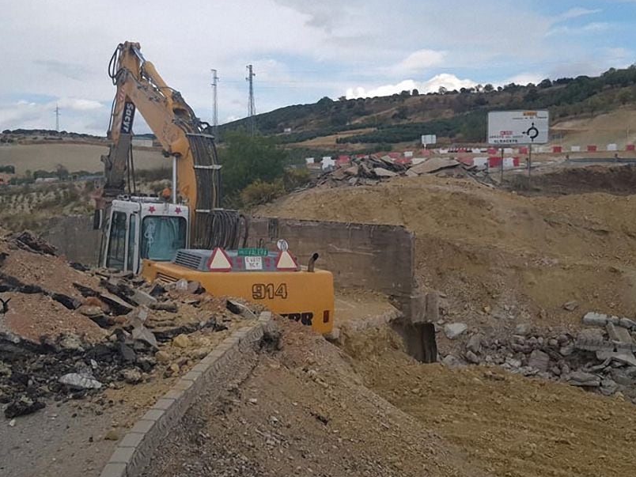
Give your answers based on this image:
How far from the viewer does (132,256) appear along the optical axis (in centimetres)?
1078

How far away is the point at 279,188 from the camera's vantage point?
23.0 meters

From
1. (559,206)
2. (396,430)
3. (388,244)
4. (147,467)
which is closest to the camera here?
(147,467)

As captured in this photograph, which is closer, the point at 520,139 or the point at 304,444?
the point at 304,444

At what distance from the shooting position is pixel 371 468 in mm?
5321

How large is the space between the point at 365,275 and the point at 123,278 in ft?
19.9

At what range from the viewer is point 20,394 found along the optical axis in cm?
505

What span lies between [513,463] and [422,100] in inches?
2818

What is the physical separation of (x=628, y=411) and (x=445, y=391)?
220 cm

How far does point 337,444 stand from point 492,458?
2011 millimetres

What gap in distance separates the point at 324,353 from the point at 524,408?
2.66 m

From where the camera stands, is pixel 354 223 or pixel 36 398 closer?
pixel 36 398

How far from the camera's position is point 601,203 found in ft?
62.4

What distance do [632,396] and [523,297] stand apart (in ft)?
11.0

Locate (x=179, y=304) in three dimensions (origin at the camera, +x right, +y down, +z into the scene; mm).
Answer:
(-1357, 642, 7755)

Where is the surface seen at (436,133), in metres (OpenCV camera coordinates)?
(8.35, -7.43, 55.86)

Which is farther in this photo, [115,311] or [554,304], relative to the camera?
[554,304]

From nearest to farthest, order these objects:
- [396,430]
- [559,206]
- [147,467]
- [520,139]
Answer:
[147,467] → [396,430] → [559,206] → [520,139]

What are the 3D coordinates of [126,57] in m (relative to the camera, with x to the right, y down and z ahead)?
(-3.19, -3.01, 13.18)

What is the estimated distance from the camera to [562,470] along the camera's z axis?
22.6ft

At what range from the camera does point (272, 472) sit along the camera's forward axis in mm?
4634

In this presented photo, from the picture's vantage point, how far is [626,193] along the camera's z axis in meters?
23.5

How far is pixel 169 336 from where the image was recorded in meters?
6.50
